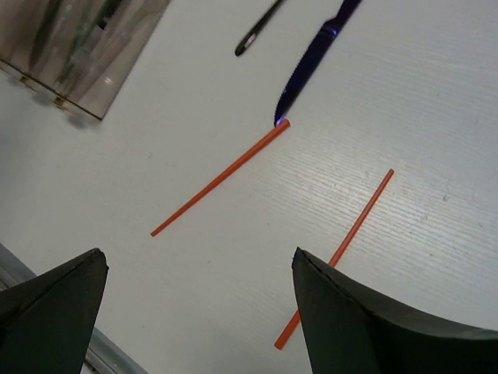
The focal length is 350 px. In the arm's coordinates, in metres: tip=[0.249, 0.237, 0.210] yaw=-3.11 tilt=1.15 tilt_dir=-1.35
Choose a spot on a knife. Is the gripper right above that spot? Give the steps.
Knife: pixel (329, 31)
Where the gripper would land: (287, 280)
Gap right in the image ≈ 0.055 m
Gap up in the image ≈ 0.242 m
Image right, in the arm's axes = (cos(yaw), sin(yaw)) = (cos(-3.11), sin(-3.11)) = (-1.000, -0.032)
Image up, in the arm's axes = (-sin(yaw), cos(yaw)) = (0.032, -1.000)
Move = gap right × image right + gap up × image up = 0.055 × (-1.000, -0.032) + 0.242 × (0.032, -1.000) = (-0.047, -0.244) m
Goal = tip + move = (0.249, 0.237) + (-0.047, -0.244) = (0.202, -0.007) m
Distance to move = √((-0.047)² + (-0.244)²) = 0.248 m
Lined up (within 0.02 m)? 0.248 ≥ 0.02, so no
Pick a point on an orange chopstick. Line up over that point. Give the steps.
Orange chopstick: pixel (285, 124)
Where the gripper would land: (287, 280)
Gap right in the image ≈ 0.007 m
Gap up in the image ≈ 0.152 m
Image right, in the arm's axes = (cos(yaw), sin(yaw)) = (cos(-3.11), sin(-3.11)) = (-1.000, -0.032)
Image up, in the arm's axes = (-sin(yaw), cos(yaw)) = (0.032, -1.000)
Move = gap right × image right + gap up × image up = 0.007 × (-1.000, -0.032) + 0.152 × (0.032, -1.000) = (-0.002, -0.152) m
Goal = tip + move = (0.249, 0.237) + (-0.002, -0.152) = (0.247, 0.085) m
Distance to move = √((-0.002)² + (-0.152)²) = 0.152 m
Already lined up (within 0.02 m)? 0.152 ≥ 0.02, so no
